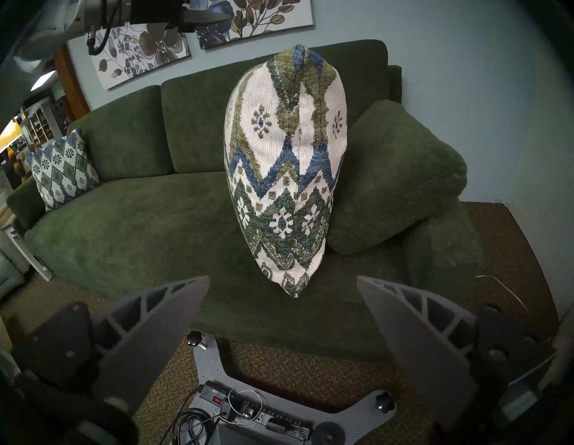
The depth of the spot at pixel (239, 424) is 54.2 centimeters.
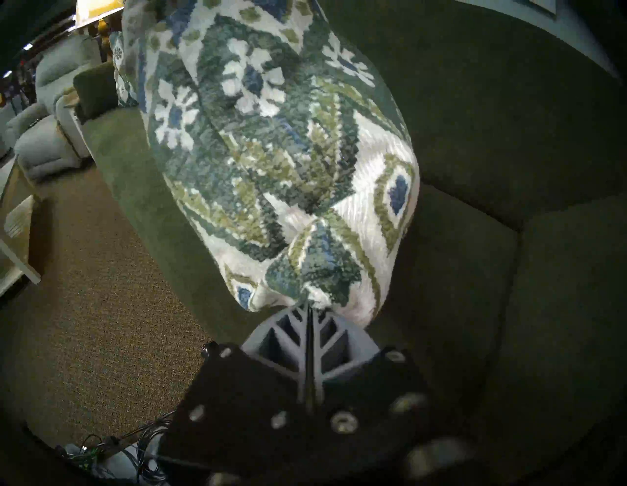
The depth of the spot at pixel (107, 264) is 106.6 centimeters.
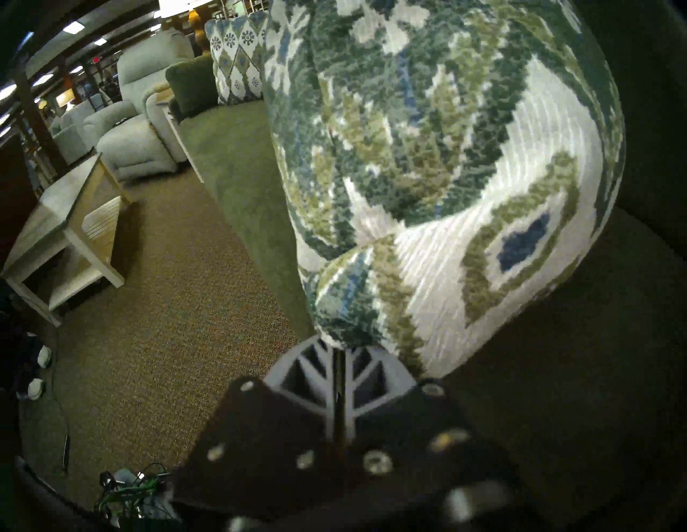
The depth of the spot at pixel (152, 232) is 151.1 centimeters.
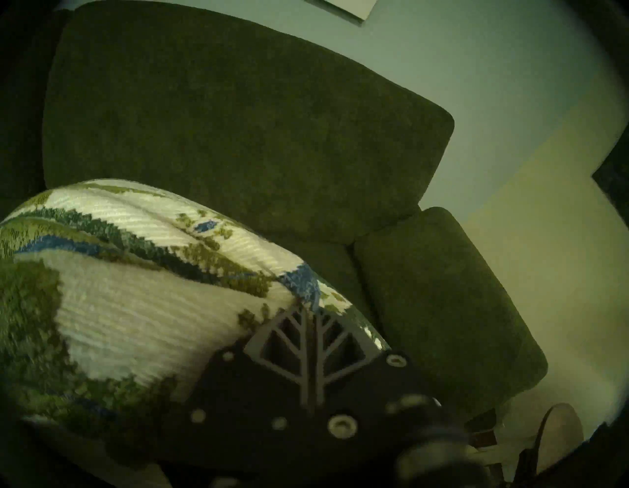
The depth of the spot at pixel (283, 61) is 42.6 centimeters.
